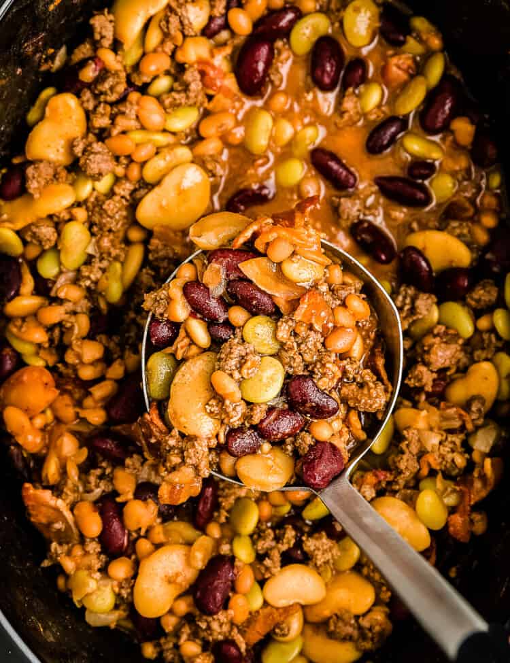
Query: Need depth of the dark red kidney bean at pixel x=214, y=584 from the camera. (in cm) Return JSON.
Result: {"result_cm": 28.9}
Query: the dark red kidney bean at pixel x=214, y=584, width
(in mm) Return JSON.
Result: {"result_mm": 10}
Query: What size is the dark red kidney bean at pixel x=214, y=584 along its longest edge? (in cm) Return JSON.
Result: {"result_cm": 1.7}
